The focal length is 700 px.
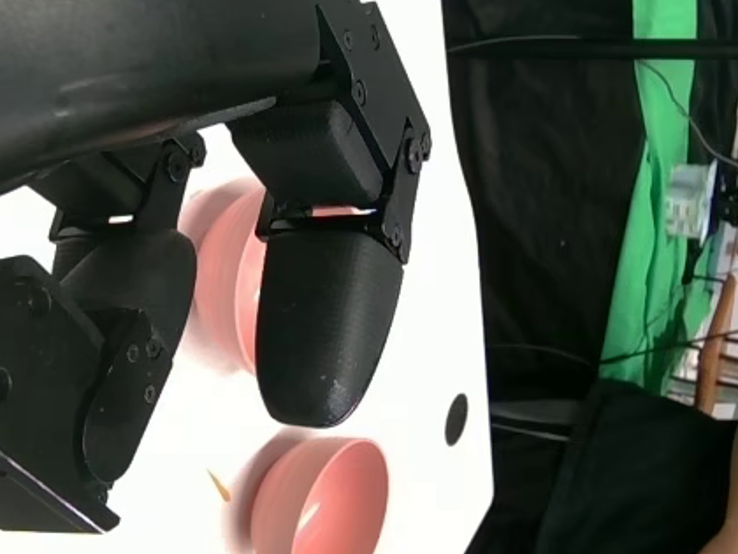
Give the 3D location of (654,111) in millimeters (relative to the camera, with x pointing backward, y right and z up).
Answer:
(-922, 373, 217)

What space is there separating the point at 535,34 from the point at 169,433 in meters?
0.74

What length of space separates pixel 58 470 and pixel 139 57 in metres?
0.06

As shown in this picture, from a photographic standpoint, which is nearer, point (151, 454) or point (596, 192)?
point (151, 454)

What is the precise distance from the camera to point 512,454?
3.446 feet

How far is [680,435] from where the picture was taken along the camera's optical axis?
993 millimetres

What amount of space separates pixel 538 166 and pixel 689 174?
0.851ft

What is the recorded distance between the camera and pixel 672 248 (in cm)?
113.8

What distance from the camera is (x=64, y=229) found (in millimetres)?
136

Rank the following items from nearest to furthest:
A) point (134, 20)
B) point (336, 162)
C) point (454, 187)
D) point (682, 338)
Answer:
point (134, 20) → point (336, 162) → point (454, 187) → point (682, 338)

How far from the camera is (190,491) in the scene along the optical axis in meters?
0.41

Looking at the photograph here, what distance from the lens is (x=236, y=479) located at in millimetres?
451

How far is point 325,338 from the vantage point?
0.410 ft

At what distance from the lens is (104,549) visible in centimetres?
36.3

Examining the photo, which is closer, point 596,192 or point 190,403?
point 190,403

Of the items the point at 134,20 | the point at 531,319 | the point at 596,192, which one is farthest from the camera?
the point at 531,319

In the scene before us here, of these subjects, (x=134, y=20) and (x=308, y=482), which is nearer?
(x=134, y=20)

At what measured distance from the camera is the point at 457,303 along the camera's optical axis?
712 millimetres

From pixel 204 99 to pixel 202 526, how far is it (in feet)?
1.31

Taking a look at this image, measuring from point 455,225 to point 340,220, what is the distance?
55.8 centimetres

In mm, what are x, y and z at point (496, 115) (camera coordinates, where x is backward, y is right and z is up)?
(-980, 178, 227)

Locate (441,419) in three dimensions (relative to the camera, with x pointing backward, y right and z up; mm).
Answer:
(-720, 74, -145)

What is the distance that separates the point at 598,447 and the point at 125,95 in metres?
1.03
